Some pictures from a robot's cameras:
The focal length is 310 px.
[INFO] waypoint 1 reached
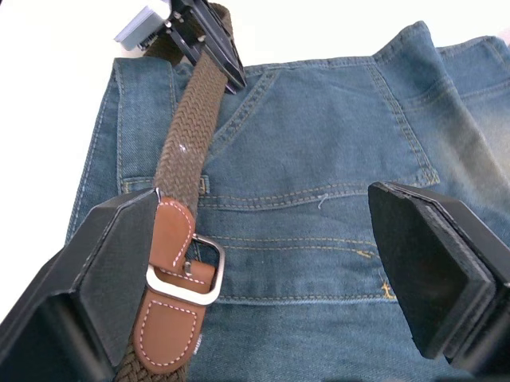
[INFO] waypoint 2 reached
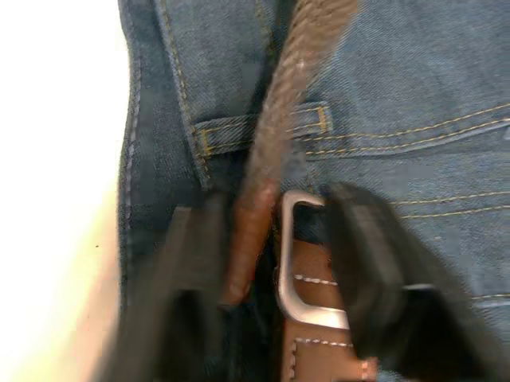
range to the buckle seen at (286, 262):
4 inches
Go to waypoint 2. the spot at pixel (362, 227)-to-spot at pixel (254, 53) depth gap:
2 inches
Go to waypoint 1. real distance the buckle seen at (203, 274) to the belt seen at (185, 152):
3 inches
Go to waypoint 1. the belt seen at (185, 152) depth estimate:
7 inches
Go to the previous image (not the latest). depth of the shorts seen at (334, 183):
9 inches
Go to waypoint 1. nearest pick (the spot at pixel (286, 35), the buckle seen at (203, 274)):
the buckle seen at (203, 274)
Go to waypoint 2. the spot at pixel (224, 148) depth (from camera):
4 inches
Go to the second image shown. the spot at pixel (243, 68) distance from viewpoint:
5 inches
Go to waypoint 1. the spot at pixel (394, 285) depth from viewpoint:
3 inches
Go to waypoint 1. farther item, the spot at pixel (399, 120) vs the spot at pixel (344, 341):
the spot at pixel (399, 120)
